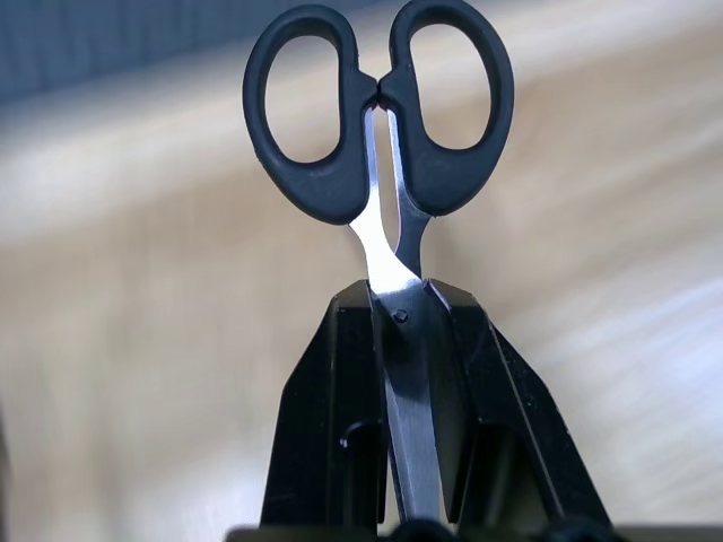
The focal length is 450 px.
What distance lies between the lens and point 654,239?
0.620ft

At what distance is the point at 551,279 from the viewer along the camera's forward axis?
0.182m

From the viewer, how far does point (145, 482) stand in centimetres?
15.2

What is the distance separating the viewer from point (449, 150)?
0.098 metres

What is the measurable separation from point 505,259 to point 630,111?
0.112m

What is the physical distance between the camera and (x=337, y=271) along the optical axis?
18.5 centimetres

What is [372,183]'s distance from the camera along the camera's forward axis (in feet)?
0.326

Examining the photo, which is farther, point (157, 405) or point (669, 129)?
point (669, 129)

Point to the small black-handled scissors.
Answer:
[379,113]

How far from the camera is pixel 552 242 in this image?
189 millimetres

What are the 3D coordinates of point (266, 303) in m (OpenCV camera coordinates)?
(-0.038, 0.013, 0.181)

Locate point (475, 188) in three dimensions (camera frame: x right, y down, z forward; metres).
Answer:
(0.025, -0.018, 0.099)

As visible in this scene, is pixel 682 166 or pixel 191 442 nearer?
pixel 191 442

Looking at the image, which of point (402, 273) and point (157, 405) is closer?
point (402, 273)

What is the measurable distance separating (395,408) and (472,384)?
0.031m

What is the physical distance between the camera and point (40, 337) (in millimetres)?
177

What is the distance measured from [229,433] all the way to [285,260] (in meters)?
0.071

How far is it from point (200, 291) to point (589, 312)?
156 millimetres
